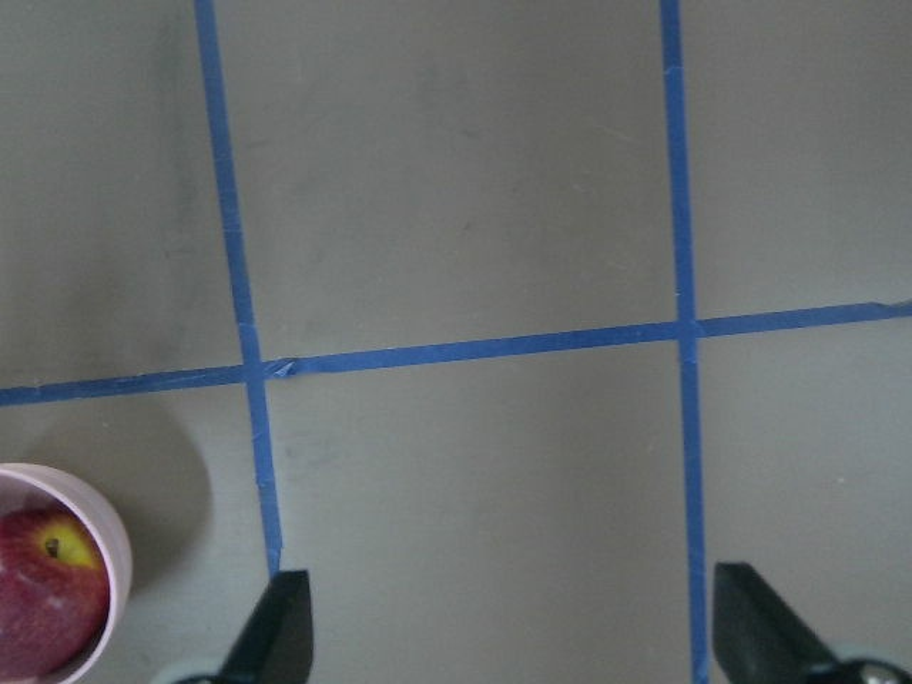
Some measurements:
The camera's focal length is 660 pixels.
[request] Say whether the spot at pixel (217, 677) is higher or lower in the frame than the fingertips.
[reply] Lower.
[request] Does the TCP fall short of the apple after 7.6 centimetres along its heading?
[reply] Yes.
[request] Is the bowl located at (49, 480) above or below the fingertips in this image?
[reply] Above.
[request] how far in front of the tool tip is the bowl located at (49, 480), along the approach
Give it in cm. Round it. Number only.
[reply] 15
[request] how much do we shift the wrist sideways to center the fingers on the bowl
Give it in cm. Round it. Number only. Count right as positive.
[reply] -21
